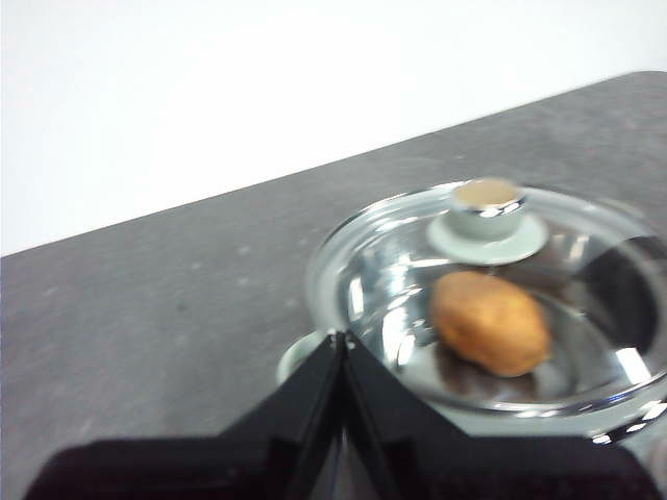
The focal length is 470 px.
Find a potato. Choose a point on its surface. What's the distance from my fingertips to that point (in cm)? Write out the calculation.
Where the fingertips would meet: at (340, 346), depth: about 13.3 cm
Potato: at (487, 318), depth: about 33.6 cm
Forward = object depth - fingertip depth = 33.6 - 13.3 = 20.3 cm
Right of the fingertips: about 10.3 cm
Down from the fingertips: about 2.1 cm
Total distance = sqrt(forward^2 + right^2 + down^2) = sqrt(20.3^2 + 10.3^2 + 2.1^2) = 22.9 cm
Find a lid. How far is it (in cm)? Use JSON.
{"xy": [585, 255], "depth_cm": 36.8}
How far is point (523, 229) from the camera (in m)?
0.281
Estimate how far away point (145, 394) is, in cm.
44.0
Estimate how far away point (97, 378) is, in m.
0.464
